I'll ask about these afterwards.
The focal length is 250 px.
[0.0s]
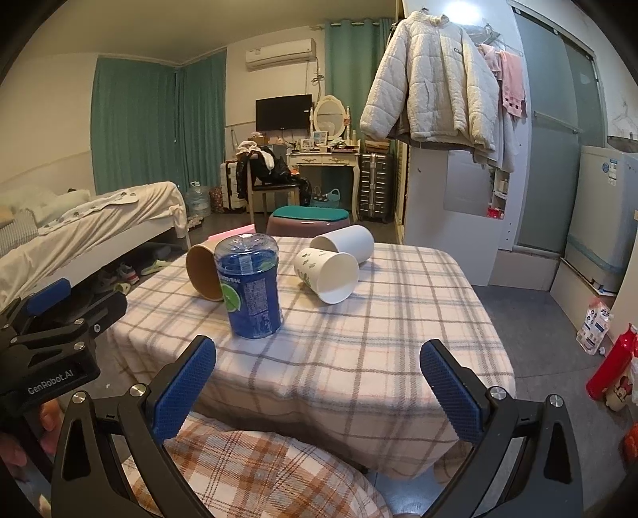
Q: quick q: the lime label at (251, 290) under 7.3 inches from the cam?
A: no
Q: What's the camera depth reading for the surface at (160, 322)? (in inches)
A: approximately 11.4 inches
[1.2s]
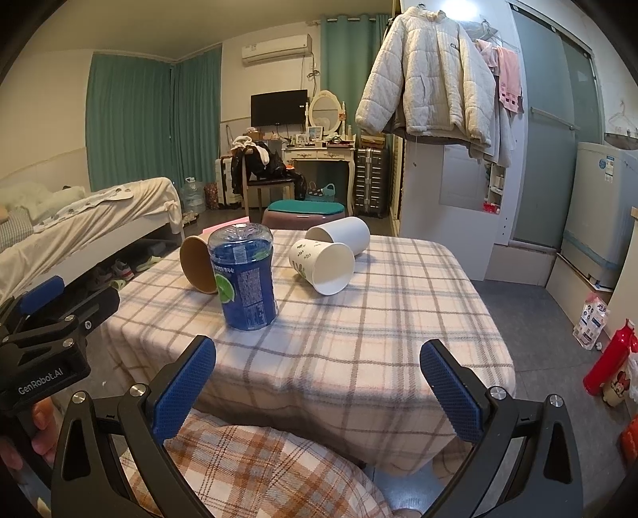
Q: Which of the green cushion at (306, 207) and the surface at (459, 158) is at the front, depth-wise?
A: the green cushion at (306, 207)
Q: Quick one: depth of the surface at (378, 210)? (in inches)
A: approximately 95.0 inches
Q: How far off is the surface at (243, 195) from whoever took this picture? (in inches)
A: approximately 75.9 inches
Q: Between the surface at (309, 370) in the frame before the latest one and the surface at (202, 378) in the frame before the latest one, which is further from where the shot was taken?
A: the surface at (309, 370) in the frame before the latest one
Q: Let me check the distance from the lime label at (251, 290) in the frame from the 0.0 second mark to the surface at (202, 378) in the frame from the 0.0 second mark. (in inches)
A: approximately 6.2 inches
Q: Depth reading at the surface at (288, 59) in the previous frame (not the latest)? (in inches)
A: approximately 84.8 inches
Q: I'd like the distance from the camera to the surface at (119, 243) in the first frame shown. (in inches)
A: approximately 46.4 inches
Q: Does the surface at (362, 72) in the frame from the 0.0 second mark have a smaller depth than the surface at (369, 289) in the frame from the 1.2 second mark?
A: no
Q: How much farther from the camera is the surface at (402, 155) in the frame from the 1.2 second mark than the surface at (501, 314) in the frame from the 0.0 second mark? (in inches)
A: 28.2 inches
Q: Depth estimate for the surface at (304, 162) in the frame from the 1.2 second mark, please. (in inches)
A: approximately 99.0 inches
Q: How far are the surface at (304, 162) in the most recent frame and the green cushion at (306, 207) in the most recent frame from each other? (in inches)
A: approximately 71.1 inches
